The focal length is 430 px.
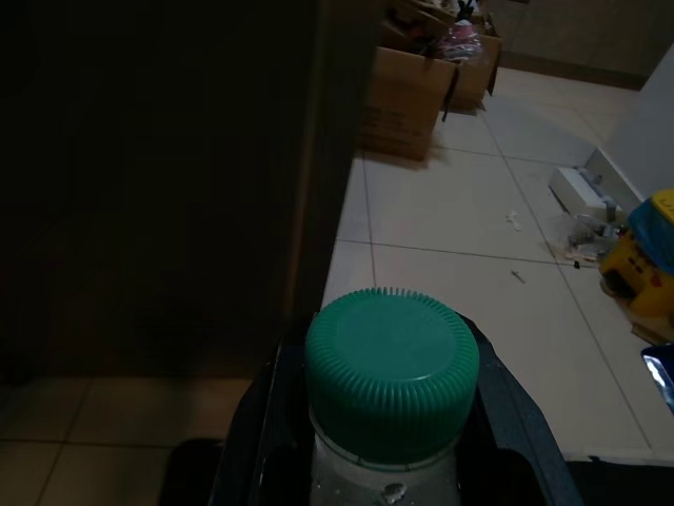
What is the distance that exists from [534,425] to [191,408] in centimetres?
84.6

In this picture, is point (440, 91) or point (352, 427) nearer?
point (352, 427)

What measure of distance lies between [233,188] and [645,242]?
40.81 inches

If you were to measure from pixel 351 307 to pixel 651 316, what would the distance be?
133.0 centimetres

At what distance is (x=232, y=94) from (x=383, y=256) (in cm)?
76.8

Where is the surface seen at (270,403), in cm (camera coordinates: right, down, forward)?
(-1.1, 2.6, 7.2)

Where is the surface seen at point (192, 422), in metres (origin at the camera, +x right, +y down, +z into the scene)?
(-0.267, 0.324, 0.794)

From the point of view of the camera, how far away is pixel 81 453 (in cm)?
74.8

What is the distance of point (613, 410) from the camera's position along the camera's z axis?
895mm

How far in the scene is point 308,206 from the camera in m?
0.50

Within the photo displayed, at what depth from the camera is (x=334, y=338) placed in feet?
0.22

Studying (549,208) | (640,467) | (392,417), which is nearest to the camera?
(392,417)

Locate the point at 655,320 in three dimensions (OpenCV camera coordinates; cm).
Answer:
(82.8, 19.1, 110.7)

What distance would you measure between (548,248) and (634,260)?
0.21 metres

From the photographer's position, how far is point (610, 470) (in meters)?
0.80

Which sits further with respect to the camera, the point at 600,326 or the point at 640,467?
the point at 600,326

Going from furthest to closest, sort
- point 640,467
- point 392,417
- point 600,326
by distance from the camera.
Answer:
point 600,326 > point 640,467 > point 392,417

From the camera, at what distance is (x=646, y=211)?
1050 mm

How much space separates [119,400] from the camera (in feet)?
2.65

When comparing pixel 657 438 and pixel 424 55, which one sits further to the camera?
pixel 424 55

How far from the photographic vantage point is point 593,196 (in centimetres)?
130.4

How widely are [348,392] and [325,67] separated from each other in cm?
36.1

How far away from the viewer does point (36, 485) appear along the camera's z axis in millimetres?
708
